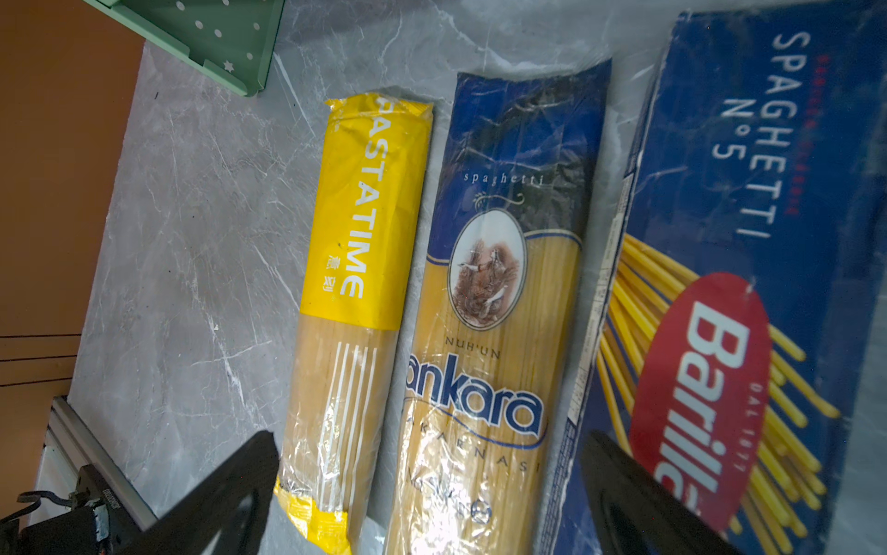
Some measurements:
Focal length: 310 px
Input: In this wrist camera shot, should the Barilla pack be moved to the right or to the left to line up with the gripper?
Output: left
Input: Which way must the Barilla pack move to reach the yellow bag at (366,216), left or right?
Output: left
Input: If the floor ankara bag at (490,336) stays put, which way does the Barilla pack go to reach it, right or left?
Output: left
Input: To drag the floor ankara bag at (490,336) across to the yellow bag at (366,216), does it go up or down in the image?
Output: up
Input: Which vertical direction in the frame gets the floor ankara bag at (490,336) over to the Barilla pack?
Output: up
